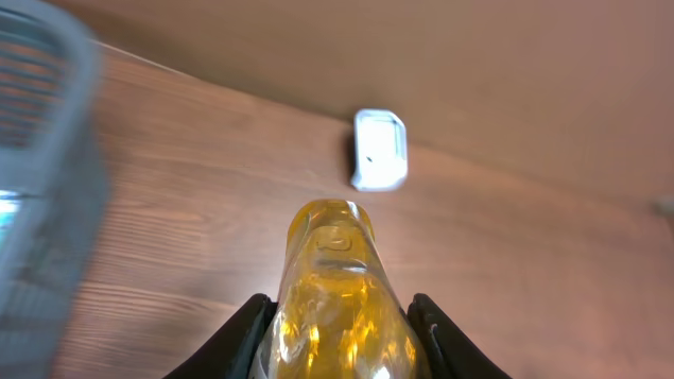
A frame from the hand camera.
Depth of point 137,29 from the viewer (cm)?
I'd say 57.1 cm.

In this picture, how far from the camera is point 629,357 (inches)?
About 28.0 in from the camera.

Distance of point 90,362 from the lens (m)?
Its depth is about 0.430 m.

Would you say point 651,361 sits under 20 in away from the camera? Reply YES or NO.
NO.

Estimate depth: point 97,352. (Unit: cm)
It's 43.5 cm away.

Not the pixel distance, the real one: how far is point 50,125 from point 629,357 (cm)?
My estimate is 102.4 cm.

